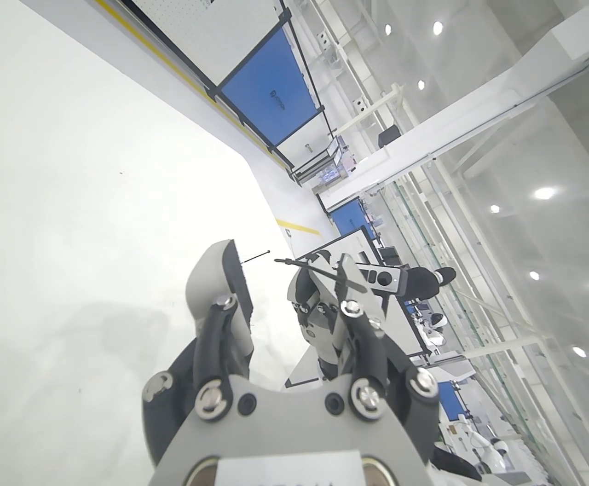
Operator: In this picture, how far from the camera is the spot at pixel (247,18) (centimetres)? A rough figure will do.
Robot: 160 cm
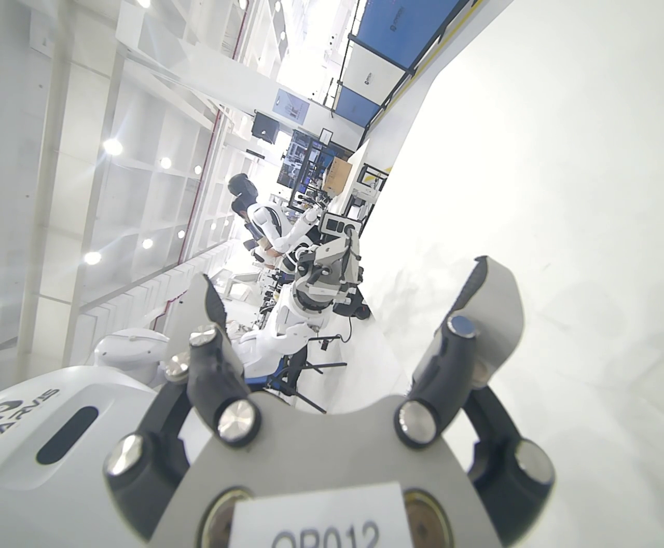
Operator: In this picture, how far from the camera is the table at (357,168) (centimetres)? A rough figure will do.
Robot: 173 cm
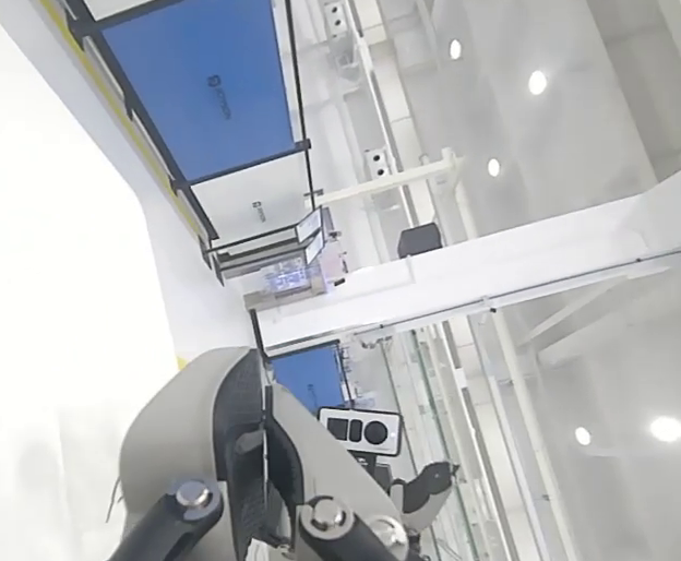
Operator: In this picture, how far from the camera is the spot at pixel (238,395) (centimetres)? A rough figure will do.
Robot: 11 cm
